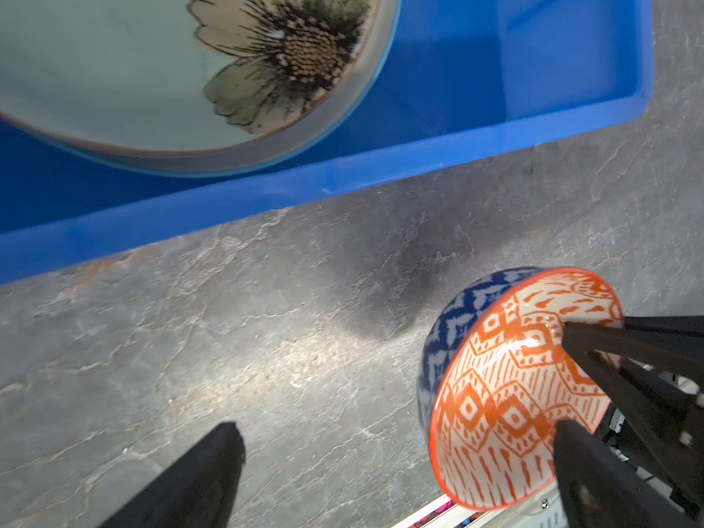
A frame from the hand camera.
(1) As a diptych made by cutting this image in two, which panel omits the leaf-patterned bowl at (501, 383), right or left?
Solution: Left
(2) Which direction, left or right, would you tug the blue bin at (520, 62) to get it nearer the middle of the image?
Solution: Left
